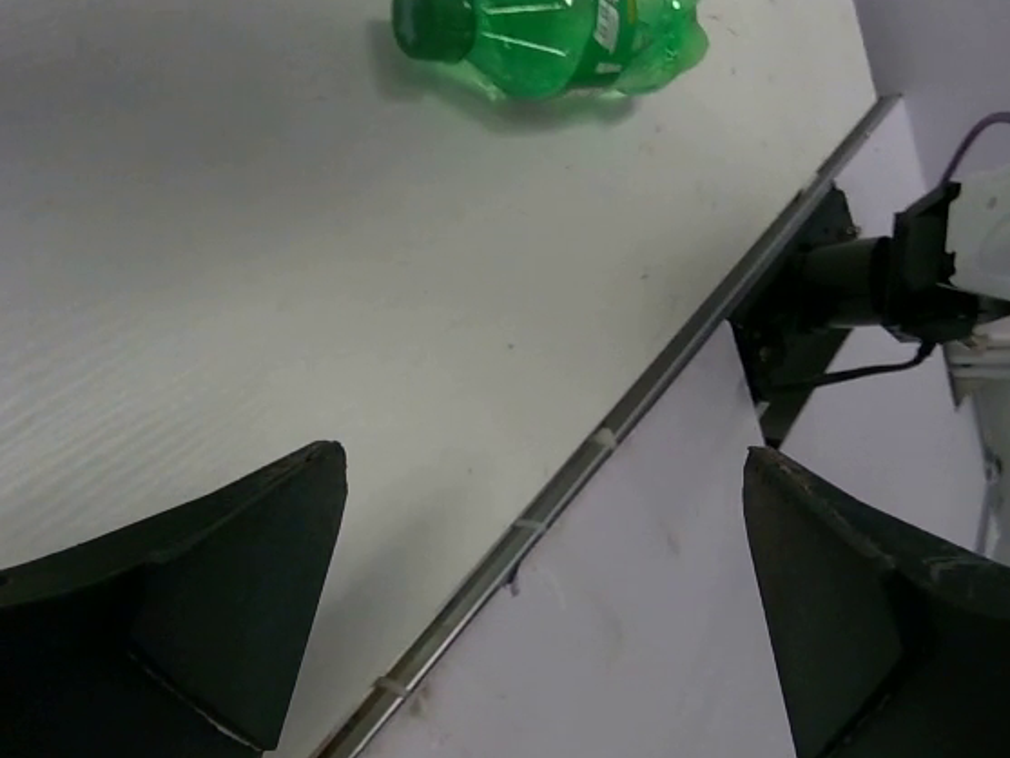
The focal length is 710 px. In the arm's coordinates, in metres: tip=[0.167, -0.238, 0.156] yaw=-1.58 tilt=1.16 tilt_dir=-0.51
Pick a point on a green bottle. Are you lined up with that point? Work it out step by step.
Green bottle: at (553, 19)
Where the gripper would land if lowered straight down: (252, 440)
Error right in the image ≈ 0.090 m
Error up in the image ≈ 0.167 m
Image right, in the arm's axes = (cos(yaw), sin(yaw)) = (cos(-1.58), sin(-1.58)) = (-0.009, -1.000)
Image up, in the arm's axes = (-sin(yaw), cos(yaw)) = (1.000, -0.009)
Move = error right × image right + error up × image up = 0.090 × (-0.009, -1.000) + 0.167 × (1.000, -0.009) = (0.166, -0.092) m
New position = tip + move = (0.167, -0.238) + (0.166, -0.092) = (0.333, -0.330) m
Length of the move = √(0.166² + (-0.092)²) = 0.190 m
Lined up (within 0.02 m)? 0.190 ≥ 0.02, so no
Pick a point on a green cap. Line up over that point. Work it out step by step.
Green cap: at (432, 13)
Where the gripper would land if lowered straight down: (252, 440)
Error right in the image ≈ 0.044 m
Error up in the image ≈ 0.155 m
Image right, in the arm's axes = (cos(yaw), sin(yaw)) = (cos(-1.58), sin(-1.58)) = (-0.009, -1.000)
Image up, in the arm's axes = (-sin(yaw), cos(yaw)) = (1.000, -0.009)
Move = error right × image right + error up × image up = 0.044 × (-0.009, -1.000) + 0.155 × (1.000, -0.009) = (0.155, -0.045) m
New position = tip + move = (0.167, -0.238) + (0.155, -0.045) = (0.322, -0.283) m
Length of the move = √(0.155² + (-0.045)²) = 0.161 m
Already lined up (within 0.02 m)? 0.161 ≥ 0.02, so no
